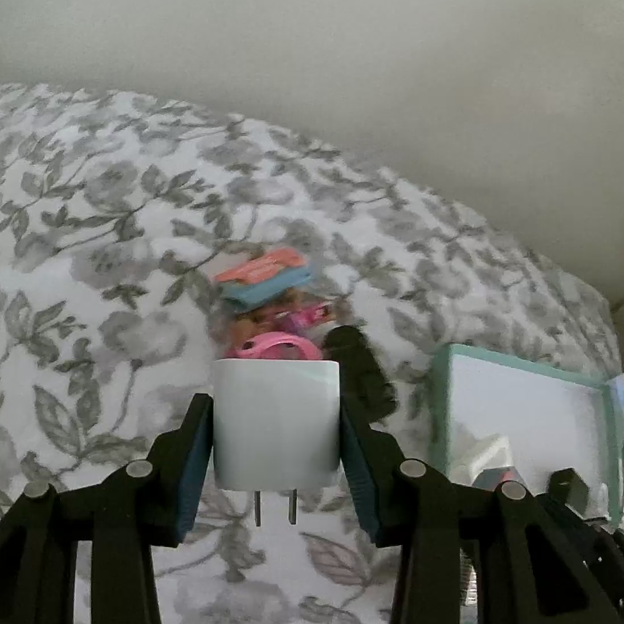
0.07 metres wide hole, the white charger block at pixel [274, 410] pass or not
yes
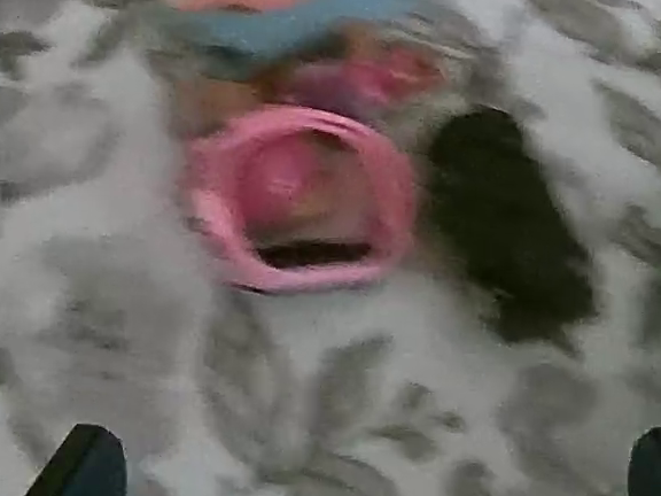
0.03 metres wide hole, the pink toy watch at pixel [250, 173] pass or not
no
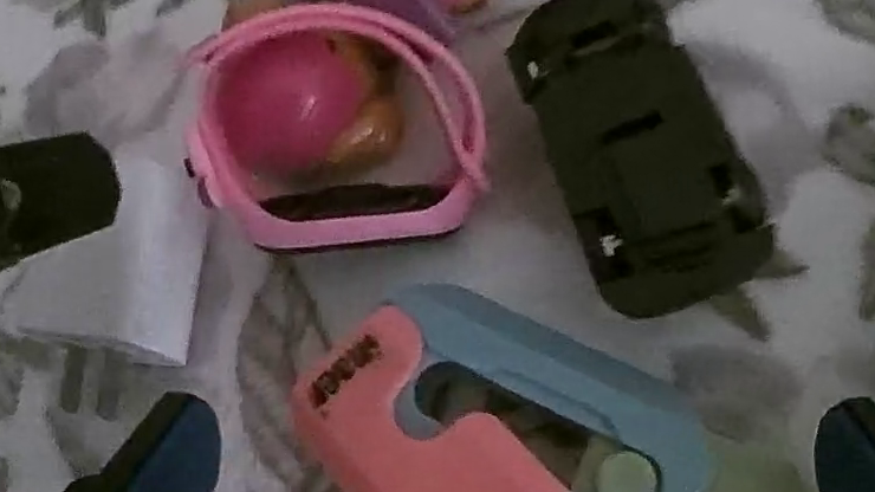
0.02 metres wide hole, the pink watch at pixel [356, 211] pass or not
no
